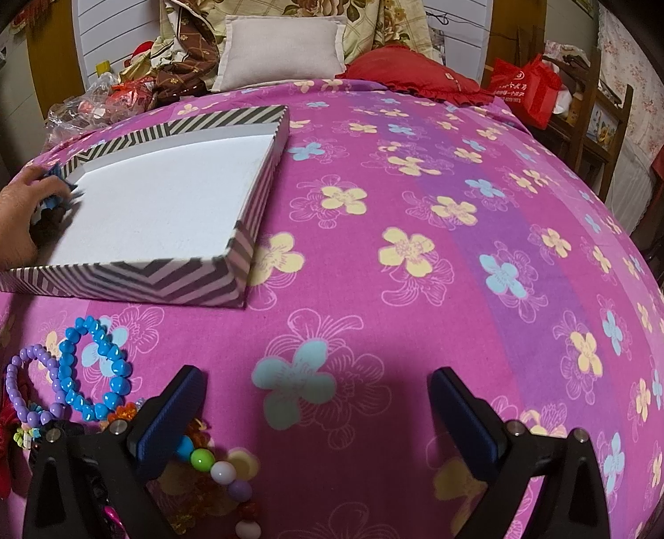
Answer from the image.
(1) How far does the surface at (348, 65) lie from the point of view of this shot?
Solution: 70.4 centimeters
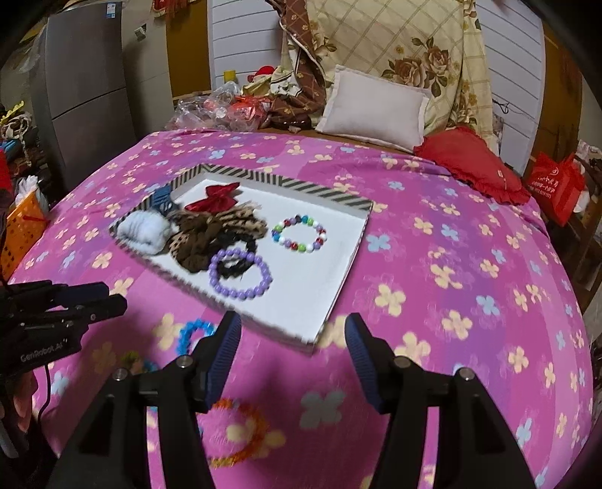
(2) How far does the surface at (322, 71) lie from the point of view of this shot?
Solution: 71.6 centimeters
